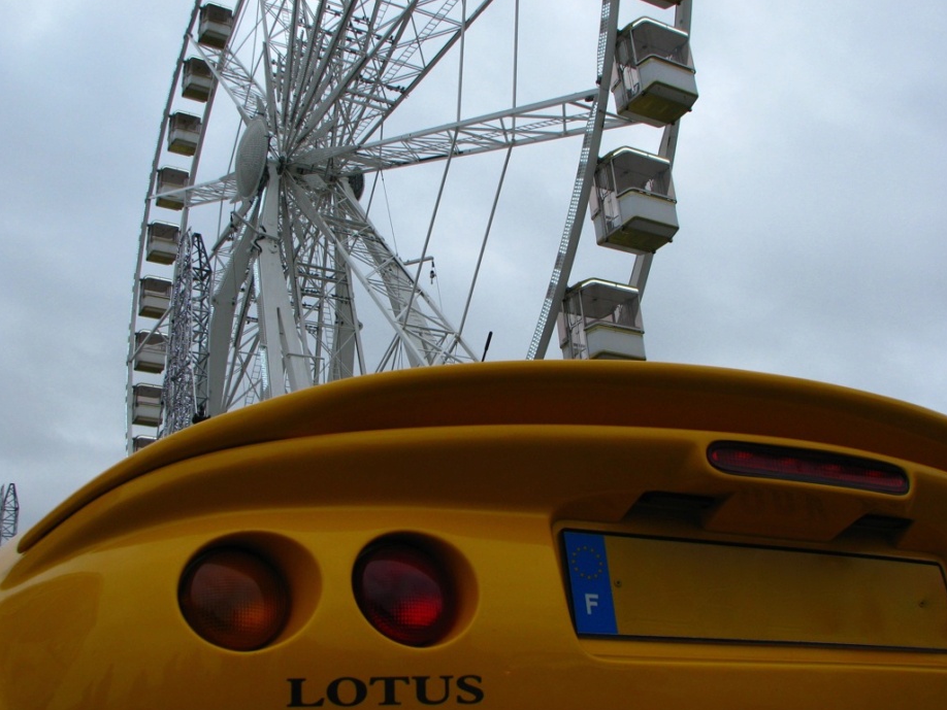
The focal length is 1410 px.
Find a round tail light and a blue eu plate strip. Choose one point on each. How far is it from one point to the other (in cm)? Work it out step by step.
Round tail light: pixel (233, 599), depth ≈ 137.9 cm
Blue eu plate strip: pixel (590, 583), depth ≈ 147.2 cm
Difference across the image ≈ 35.8 cm
Depth difference = 147.2 - 137.9 = 9.3 cm
Straight-line distance = √(difference across the image² + depth difference²) = √(35.8² + 9.3²) = 37.0 cm
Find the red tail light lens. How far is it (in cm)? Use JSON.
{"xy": [807, 467], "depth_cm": 156.6}
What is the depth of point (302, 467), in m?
1.45
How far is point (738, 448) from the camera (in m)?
1.55
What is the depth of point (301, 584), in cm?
140.3
